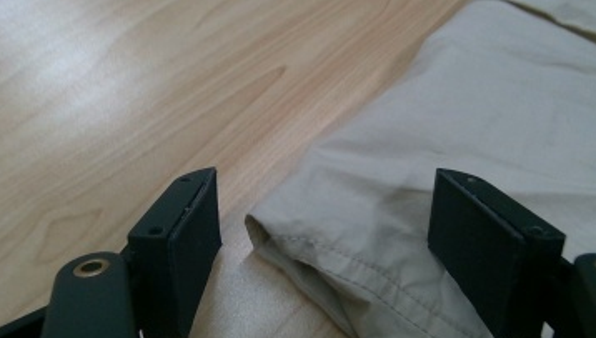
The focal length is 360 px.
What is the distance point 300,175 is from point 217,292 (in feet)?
0.13

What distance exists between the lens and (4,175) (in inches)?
4.44

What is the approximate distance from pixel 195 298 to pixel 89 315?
0.03 m

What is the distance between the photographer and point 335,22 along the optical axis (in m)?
0.18

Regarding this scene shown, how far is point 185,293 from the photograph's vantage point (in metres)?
0.07

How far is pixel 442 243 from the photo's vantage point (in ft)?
0.29

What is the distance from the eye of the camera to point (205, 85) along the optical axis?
0.14m

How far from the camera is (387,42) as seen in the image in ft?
0.57

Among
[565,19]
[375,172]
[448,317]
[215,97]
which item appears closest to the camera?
[448,317]

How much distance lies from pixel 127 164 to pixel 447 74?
124 mm

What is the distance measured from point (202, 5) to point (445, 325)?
0.17m

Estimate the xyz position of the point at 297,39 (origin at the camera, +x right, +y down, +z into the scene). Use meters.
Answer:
(0.000, -0.060, 0.167)

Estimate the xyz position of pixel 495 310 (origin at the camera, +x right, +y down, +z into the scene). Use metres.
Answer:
(0.037, 0.027, 0.068)

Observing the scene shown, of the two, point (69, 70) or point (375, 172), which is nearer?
point (375, 172)

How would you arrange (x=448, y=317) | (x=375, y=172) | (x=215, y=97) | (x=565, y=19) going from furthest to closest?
(x=565, y=19) → (x=215, y=97) → (x=375, y=172) → (x=448, y=317)

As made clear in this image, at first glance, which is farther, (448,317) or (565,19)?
(565,19)

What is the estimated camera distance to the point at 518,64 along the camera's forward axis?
0.538ft

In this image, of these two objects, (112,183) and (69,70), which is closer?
(112,183)

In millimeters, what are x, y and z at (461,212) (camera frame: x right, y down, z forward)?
(36, 10, 80)

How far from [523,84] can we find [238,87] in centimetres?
12.0

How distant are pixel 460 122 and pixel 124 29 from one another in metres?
0.14

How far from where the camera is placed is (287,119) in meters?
0.14

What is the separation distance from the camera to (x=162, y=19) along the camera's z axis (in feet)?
0.54
